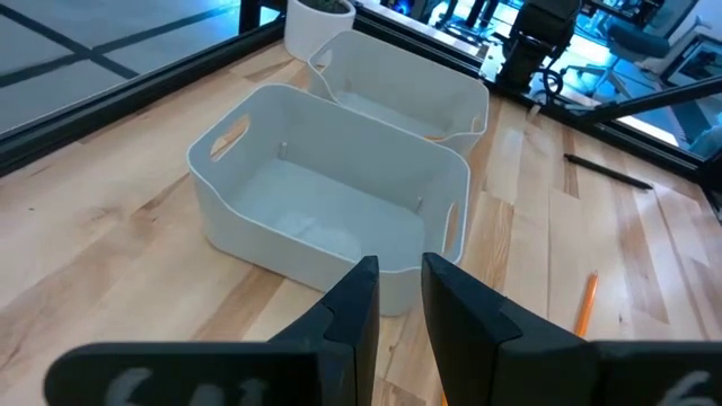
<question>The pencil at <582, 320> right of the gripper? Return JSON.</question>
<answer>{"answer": true}</answer>
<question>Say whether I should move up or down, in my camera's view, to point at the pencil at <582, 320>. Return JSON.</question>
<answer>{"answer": "down"}</answer>
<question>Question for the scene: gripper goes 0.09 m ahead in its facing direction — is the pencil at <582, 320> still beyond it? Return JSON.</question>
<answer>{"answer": true}</answer>
